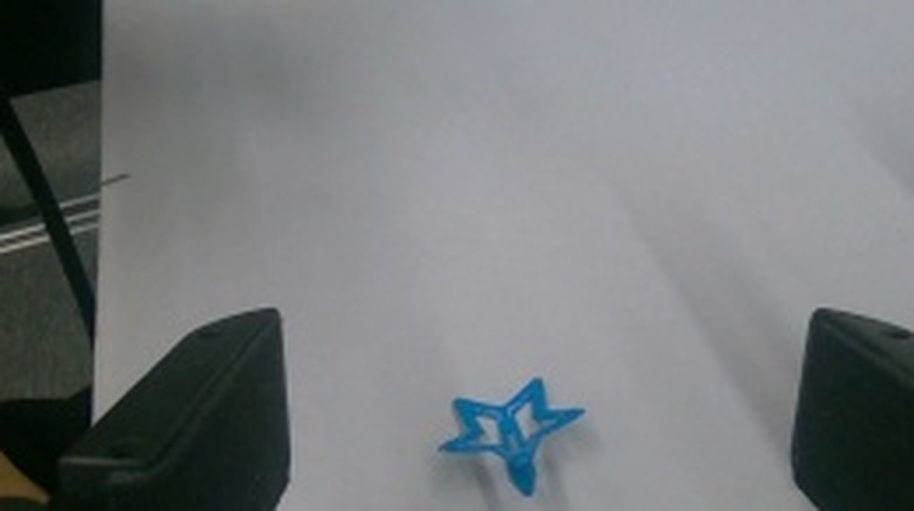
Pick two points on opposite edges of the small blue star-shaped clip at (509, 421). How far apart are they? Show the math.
Physical span ~ 2.1 cm
Endpoints: (489, 454), (536, 380)
Span in pixels = sqrt((536 - 489)**2 + (454 - 380)**2) = 88 px
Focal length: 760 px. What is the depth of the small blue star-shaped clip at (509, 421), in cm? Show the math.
Distance = focal length * physical span / span in pixels = 760 * 2.1 / 88 = 18.1 cm
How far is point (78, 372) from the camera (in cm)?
111.4
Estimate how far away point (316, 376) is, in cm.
18.7
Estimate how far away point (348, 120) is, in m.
0.25
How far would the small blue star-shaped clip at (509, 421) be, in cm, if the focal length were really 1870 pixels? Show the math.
Distance = focal length * physical span / span in pixels = 1870 * 2.1 / 88 = 44.6 cm
